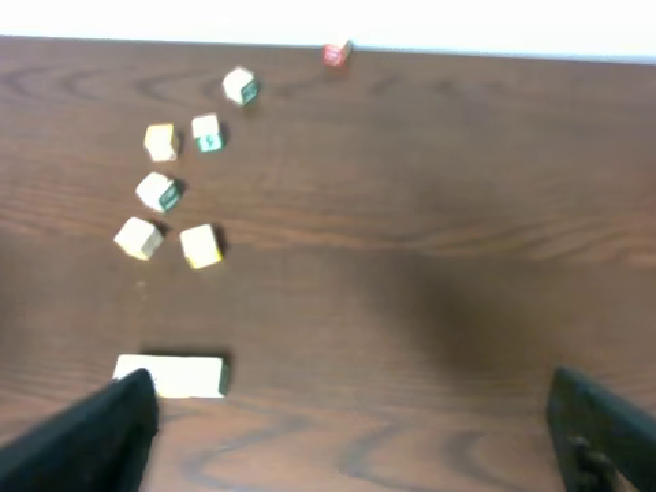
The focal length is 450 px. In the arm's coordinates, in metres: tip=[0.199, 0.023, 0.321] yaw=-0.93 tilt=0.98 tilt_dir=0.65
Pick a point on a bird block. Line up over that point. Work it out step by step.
Bird block: pixel (140, 238)
Spot straight below the gripper: (352, 486)
Gap right in the picture: about -0.222 m
Gap up in the picture: about 0.226 m
Picture right, in the arm's axes = (cos(yaw), sin(yaw)) = (cos(-0.93), sin(-0.93)) = (0.598, -0.802)
Picture up, in the arm's axes = (-sin(yaw), cos(yaw)) = (0.802, 0.598)
Move = gap right * picture right + gap up * picture up = -0.222 * (0.598, -0.802) + 0.226 * (0.802, 0.598) = (0.048, 0.313) m
Goal = tip + move = (0.199, 0.023) + (0.048, 0.313) = (0.247, 0.336) m
Distance to move = sqrt(0.048^2 + 0.313^2) = 0.317 m
Lined up before the move (within 0.02 m)? 0.317 >= 0.02, so no
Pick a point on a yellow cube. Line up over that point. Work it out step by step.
Yellow cube: pixel (198, 238)
Spot straight below the gripper: (352, 486)
Gap right in the picture: about -0.159 m
Gap up in the picture: about 0.227 m
Picture right, in the arm's axes = (cos(yaw), sin(yaw)) = (cos(-0.93), sin(-0.93)) = (0.598, -0.802)
Picture up, in the arm's axes = (-sin(yaw), cos(yaw)) = (0.802, 0.598)
Move = gap right * picture right + gap up * picture up = -0.159 * (0.598, -0.802) + 0.227 * (0.802, 0.598) = (0.087, 0.263) m
Goal = tip + move = (0.199, 0.023) + (0.087, 0.263) = (0.286, 0.286) m
Distance to move = sqrt(0.087^2 + 0.263^2) = 0.277 m
Lined up before the move (within 0.02 m)? 0.277 >= 0.02, so no
